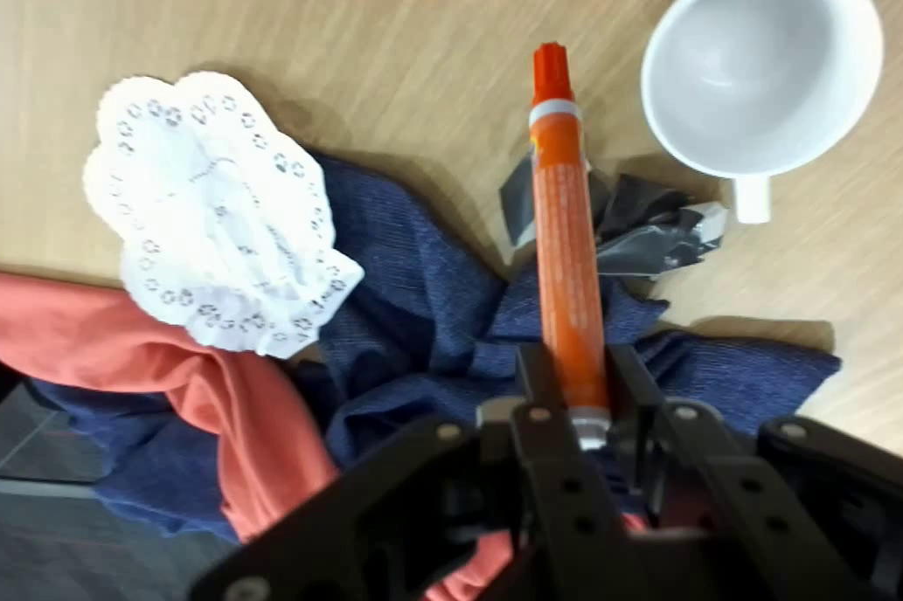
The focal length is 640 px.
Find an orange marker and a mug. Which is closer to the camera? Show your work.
Orange marker: at (566, 236), depth ≈ 16.7 cm
Mug: at (762, 83), depth ≈ 32.5 cm
Compare the depths: 16.7 < 32.5
Closer: orange marker
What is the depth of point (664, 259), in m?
0.385
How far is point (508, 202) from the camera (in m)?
0.392
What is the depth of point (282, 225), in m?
0.467
